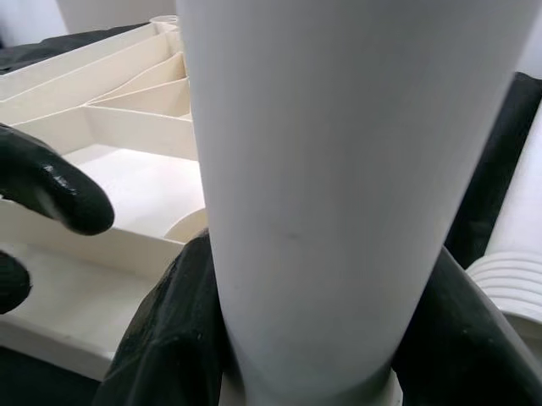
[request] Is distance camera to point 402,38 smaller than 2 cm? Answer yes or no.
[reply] No
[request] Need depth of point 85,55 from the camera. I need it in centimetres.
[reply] Estimated at 40.1 cm.
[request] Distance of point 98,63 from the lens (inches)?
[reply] That's 14.7 in.
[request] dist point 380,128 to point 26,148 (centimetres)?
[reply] Just about 11.9 cm.
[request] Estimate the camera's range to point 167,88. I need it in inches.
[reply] It's 12.8 in away.
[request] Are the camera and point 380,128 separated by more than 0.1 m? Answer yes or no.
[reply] No
